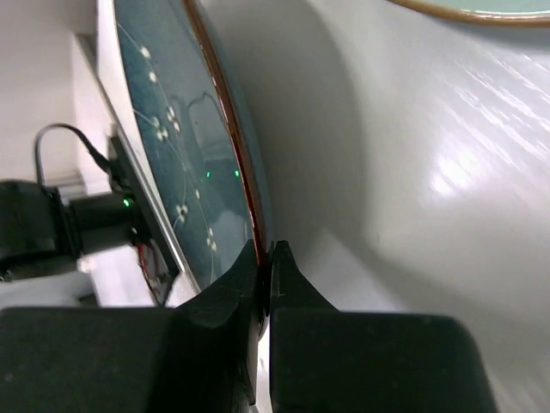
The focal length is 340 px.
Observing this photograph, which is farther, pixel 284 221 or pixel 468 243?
pixel 284 221

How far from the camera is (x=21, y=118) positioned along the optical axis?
541 mm

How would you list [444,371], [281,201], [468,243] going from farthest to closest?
[281,201] → [468,243] → [444,371]

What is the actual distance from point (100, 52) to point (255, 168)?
38.3 centimetres

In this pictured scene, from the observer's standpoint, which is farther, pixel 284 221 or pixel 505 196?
pixel 284 221

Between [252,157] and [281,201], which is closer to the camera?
[252,157]

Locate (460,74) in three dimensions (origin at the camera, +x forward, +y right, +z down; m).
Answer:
(0.098, 0.052, -0.038)

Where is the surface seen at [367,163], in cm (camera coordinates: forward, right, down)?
(13.0, 3.3, -1.6)

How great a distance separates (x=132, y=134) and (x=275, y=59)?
0.250m

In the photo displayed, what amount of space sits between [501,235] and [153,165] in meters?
0.241

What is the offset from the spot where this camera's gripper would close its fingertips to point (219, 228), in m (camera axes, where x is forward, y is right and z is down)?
(0.057, -0.033, -0.004)

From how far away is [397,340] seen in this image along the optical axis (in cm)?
3.2

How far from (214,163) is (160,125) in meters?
0.071

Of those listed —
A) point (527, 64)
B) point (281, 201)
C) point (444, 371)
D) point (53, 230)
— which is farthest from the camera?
point (53, 230)

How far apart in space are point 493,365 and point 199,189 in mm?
176

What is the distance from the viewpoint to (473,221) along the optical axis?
10.4 cm

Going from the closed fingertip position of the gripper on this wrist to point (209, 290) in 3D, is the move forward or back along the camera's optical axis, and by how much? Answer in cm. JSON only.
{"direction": "back", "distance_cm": 6.0}

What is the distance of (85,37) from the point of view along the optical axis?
458 millimetres

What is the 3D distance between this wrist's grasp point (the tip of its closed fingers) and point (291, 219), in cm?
2.8

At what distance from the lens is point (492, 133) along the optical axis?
0.311ft

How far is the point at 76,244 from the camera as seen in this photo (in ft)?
1.047

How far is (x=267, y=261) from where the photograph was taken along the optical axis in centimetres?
11.5

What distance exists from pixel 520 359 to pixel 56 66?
2.077 feet

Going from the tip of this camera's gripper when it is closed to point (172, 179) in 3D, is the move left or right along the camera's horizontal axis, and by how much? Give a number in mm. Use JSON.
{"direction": "left", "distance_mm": 77}

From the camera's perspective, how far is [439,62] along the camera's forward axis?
102 mm

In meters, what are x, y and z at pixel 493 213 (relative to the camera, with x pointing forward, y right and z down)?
(0.099, 0.062, 0.003)

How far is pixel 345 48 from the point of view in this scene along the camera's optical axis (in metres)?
0.126
